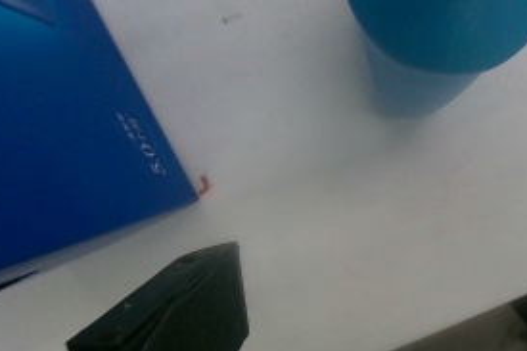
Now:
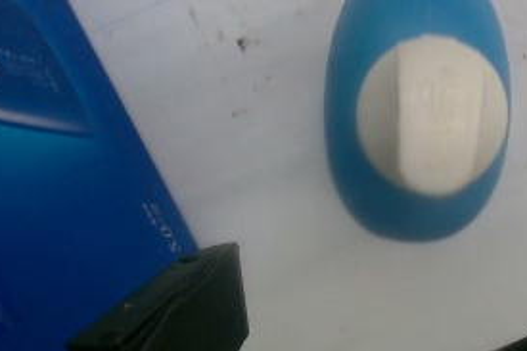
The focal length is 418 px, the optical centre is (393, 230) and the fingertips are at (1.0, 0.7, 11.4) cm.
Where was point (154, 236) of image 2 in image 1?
[132, 153]
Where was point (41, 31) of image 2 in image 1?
out of view
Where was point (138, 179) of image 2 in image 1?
[114, 87]
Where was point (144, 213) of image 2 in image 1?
[120, 125]
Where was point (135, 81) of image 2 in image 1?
out of view
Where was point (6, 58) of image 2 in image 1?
out of view
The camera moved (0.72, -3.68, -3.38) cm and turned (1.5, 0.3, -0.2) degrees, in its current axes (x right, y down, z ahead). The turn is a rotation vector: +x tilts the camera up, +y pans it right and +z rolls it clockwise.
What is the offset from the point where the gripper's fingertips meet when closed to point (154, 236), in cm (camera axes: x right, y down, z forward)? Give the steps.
Same point in image 1: (132, 153)
Lens distortion: small
Without the rotation = (132, 153) rotated by (-1.5, -0.3, 0.2) degrees = (130, 163)
Disparity in y = 163 - 236 = -73 px
Pixels from centre = 163 - 230 = -67 px
Depth = (focal length · move down - pixels from centre · move ahead) / disparity = (418 · (-3.68) - (-67) · (-3.38)) / (-73) = (-1538.24 - 226.46) / (-73) = -1764.7 / (-73) = 24.2 cm
Right of the camera ≈ -14.0 cm
Down from the camera ≈ 0.4 cm
From the fingertips = (right, down, depth) - fingertips = (-14.0, 0.4, 24.2) - (1.0, 0.7, 11.4) = (-15.0, -0.3, 12.8) cm
Between the fingers? no
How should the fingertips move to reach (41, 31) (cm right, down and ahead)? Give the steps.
Same point in image 1: out of view, so can't triangulate
Depth by eye ≈ 21.0 cm
Right of the camera ≈ -17.9 cm
Down from the camera ≈ -10.1 cm
From the fingertips = (right, down, depth) - fingertips = (-17.9, -10.1, 21.0) - (1.0, 0.7, 11.4) = (-18.9, -10.8, 9.6) cm
Between the fingers? no
